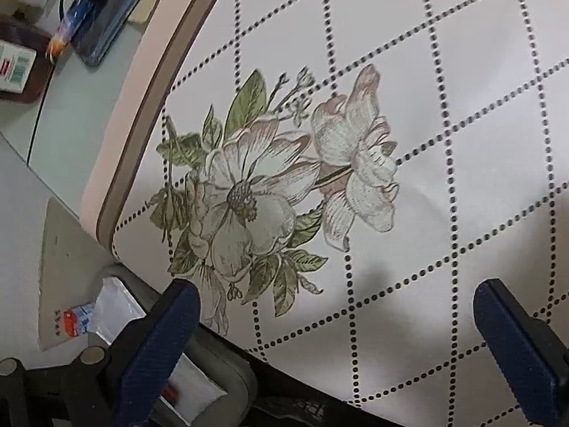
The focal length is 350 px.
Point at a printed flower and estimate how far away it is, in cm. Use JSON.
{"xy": [349, 129], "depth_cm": 18.6}
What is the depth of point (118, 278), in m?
0.567
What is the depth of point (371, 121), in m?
0.184
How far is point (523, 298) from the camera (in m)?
0.168
